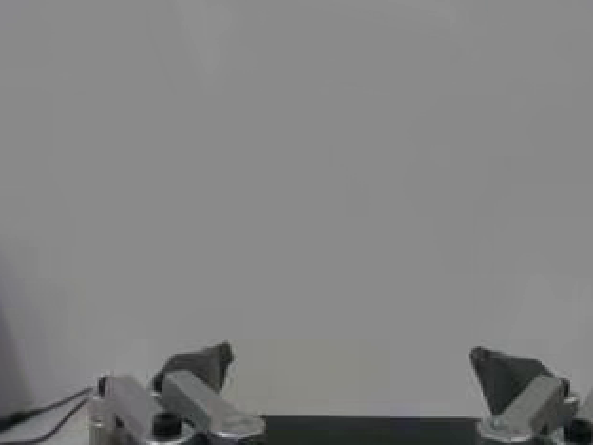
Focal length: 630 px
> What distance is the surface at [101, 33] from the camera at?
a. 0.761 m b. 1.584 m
a.
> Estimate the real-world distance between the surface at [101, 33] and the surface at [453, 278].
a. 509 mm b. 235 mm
a.
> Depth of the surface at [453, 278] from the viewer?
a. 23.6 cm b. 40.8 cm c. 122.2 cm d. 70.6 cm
d.
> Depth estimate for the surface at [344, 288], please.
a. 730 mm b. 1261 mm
a.
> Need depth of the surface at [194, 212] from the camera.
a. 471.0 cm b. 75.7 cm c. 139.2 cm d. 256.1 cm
b.
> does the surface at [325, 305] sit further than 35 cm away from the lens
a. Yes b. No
a.
